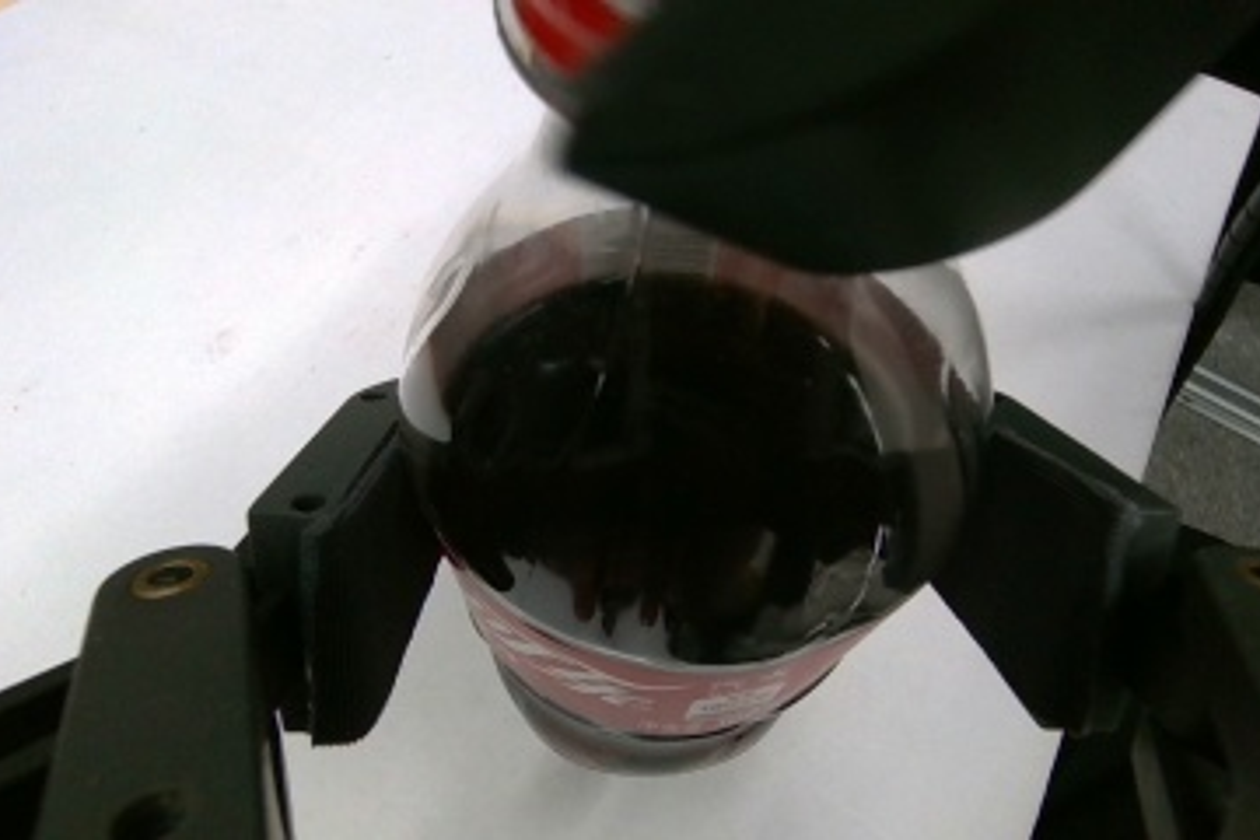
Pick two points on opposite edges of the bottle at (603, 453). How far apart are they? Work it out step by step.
Physical span ≈ 6.1 cm
Edge pixels: (404, 377), (927, 577)
Span in pixels = √((927 - 404)² + (577 - 377)²) = 560 px
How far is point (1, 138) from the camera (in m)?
0.293
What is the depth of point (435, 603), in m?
0.212
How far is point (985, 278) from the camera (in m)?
0.287
